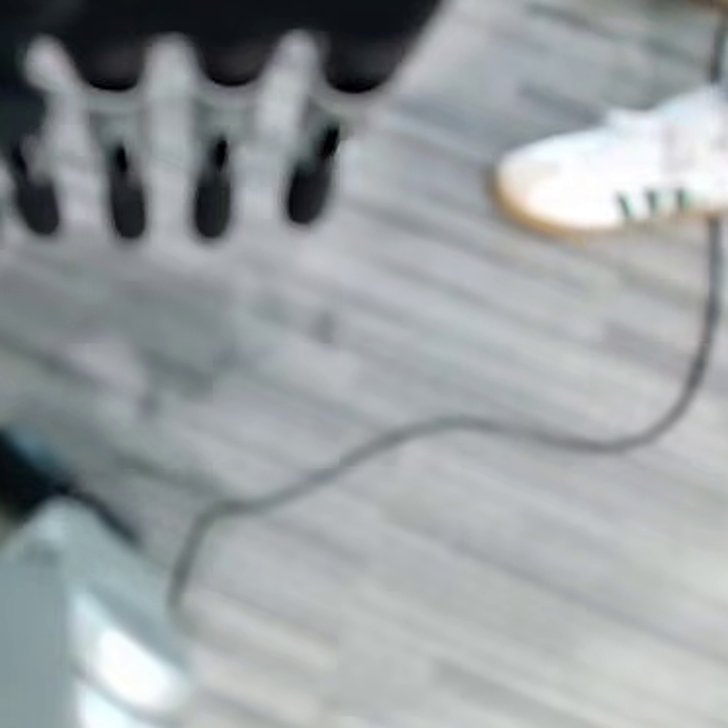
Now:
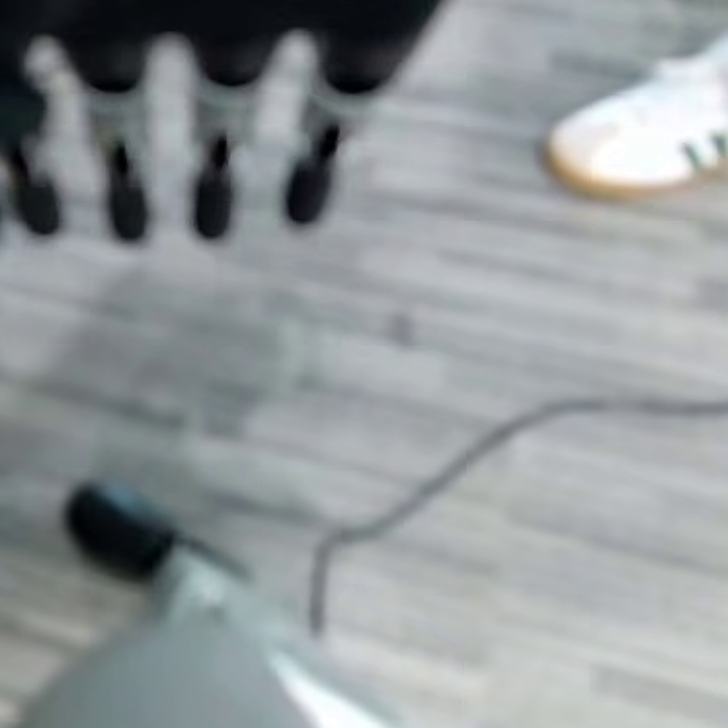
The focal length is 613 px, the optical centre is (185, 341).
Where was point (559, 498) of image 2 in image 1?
[436, 505]
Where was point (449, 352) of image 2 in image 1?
[365, 355]
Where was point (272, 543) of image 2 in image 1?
[167, 508]
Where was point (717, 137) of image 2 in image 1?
[649, 192]
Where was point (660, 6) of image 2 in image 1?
[632, 55]
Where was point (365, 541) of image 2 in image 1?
[249, 516]
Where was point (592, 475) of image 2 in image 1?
[470, 488]
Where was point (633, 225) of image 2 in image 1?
[558, 263]
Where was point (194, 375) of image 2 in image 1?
[122, 340]
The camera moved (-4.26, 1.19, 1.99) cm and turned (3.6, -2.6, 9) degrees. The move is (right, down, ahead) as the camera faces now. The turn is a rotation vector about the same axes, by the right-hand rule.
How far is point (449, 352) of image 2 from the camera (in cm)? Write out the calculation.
Match in image 1: (365, 355)
Lens distortion: small
Without the rotation = (365, 355) rotated by (-3.6, 2.6, -9) degrees = (399, 363)
Parallax in x = 399 - 449 = -50 px
Pixels from centre = 399 - 185 = 214 px
Depth = (focal length * move right - pixels from centre * move ahead) / parallax = (613 * (-4.26) - 214 * 1.99) / (-50) = (-2611.38 - 425.86) / (-50) = -3037.24 / (-50) = 60.7 cm
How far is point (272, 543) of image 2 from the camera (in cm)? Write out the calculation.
Match in image 1: (167, 508)
Lens distortion: small
Without the rotation = (167, 508) rotated by (-3.6, 2.6, -9) degrees = (225, 549)
Parallax in x = 225 - 272 = -47 px
Pixels from centre = 225 - 185 = 40 px
Depth = (focal length * move right - pixels from centre * move ahead) / parallax = (613 * (-4.26) - 40 * 1.99) / (-47) = (-2611.38 - 79.6) / (-47) = -2690.98 / (-47) = 57.3 cm
